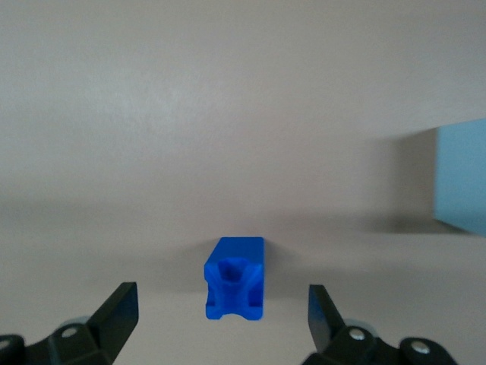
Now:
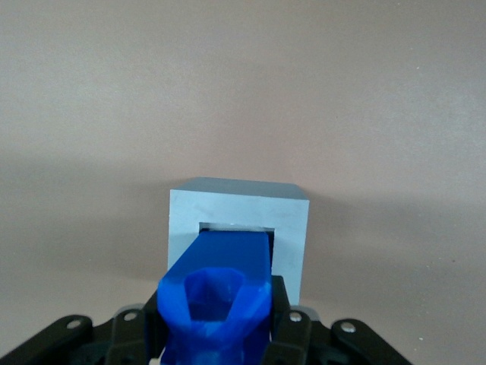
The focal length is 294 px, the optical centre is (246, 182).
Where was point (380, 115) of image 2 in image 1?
out of view
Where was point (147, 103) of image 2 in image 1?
[387, 61]
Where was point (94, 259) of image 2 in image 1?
[335, 214]
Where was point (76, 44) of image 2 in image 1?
[320, 13]
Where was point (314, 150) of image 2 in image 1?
out of view
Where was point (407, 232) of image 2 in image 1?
out of view
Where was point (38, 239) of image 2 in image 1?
[280, 199]
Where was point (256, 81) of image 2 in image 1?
out of view
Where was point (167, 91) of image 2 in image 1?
[406, 49]
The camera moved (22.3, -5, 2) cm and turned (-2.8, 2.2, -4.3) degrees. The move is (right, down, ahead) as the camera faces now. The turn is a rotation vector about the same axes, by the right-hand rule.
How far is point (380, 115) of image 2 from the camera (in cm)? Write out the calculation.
Match in image 1: out of view, so can't triangulate
Depth: about 25.6 cm
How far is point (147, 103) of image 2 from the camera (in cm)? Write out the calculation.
Match in image 1: (387, 61)
Lens distortion: small
Without the rotation = (387, 61) rotated by (2.8, -2.2, 4.3) degrees = (385, 57)
Parallax in x = 385 - 147 = 238 px
Pixels from centre = 385 - 246 = 139 px
Depth = (focal length * move right - pixels from centre * move ahead) / parallax = (294 * 22.3 - 139 * 2) / 238 = (6556.2 - 278) / 238 = 6278.2 / 238 = 26.4 cm
